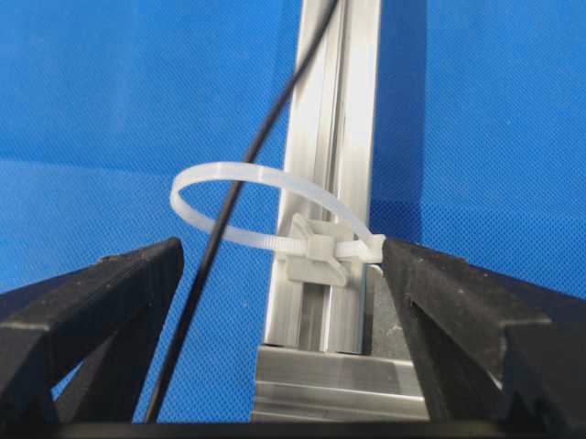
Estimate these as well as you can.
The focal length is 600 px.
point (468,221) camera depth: 0.22 metres
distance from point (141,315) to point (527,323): 0.08 metres
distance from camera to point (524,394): 0.08 metres
